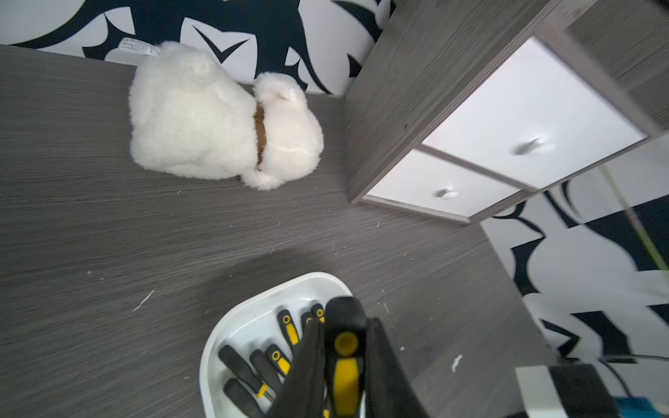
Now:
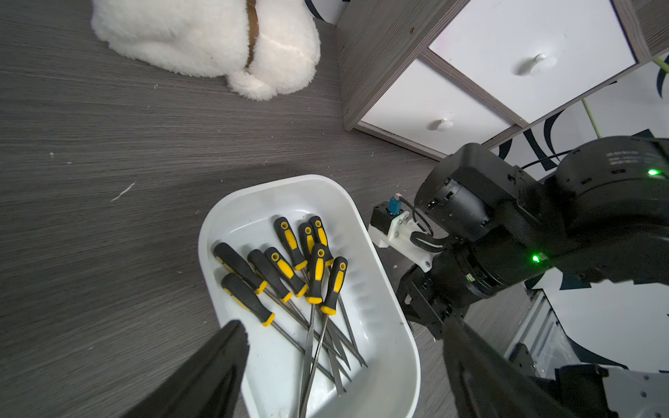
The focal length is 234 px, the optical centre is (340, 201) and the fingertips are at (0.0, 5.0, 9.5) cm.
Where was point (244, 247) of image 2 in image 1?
[249, 344]
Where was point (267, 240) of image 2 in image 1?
[271, 334]
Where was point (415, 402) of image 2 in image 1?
out of view
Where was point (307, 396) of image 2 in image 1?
out of view
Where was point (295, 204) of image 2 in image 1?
[298, 294]
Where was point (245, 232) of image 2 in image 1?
[250, 329]
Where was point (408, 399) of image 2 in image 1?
out of view
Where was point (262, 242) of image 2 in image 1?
[267, 336]
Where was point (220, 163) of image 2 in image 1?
[230, 258]
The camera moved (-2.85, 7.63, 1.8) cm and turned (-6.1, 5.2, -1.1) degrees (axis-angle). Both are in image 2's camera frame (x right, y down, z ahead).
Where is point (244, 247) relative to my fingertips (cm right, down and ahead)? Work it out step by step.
Match in image 1: (249, 344)
Lens distortion: small, but non-square pixels can throw off triangulation
Depth ≈ 24.9 cm
Right of the camera ≈ -10.2 cm
Down from the camera ≈ 4.6 cm
Offset = (right, down, depth) - fingertips = (-10.2, 4.6, 24.9) - (0.0, 5.0, 9.5) = (-10.2, -0.4, 15.4) cm
Between the fingers? no
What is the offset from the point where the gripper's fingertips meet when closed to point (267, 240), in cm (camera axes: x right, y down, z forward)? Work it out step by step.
Match in image 1: (271, 334)
Lens distortion: small, but non-square pixels can throw off triangulation
Depth ≈ 26.5 cm
Right of the camera ≈ -8.3 cm
Down from the camera ≈ 4.2 cm
Offset = (right, down, depth) - fingertips = (-8.3, 4.2, 26.5) - (0.0, 5.0, 9.5) = (-8.3, -0.8, 17.0) cm
Between the fingers? no
